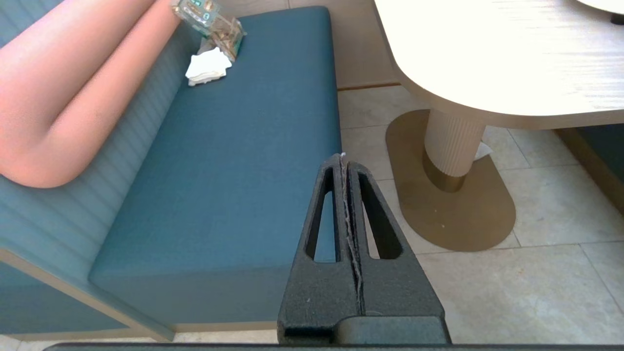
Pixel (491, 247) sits 1.024 m from the camera.
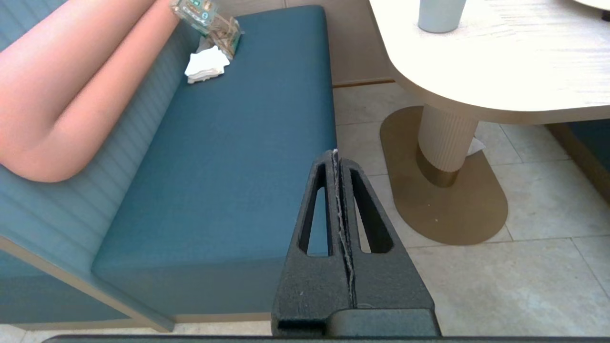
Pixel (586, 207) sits 1.046 m from the camera.
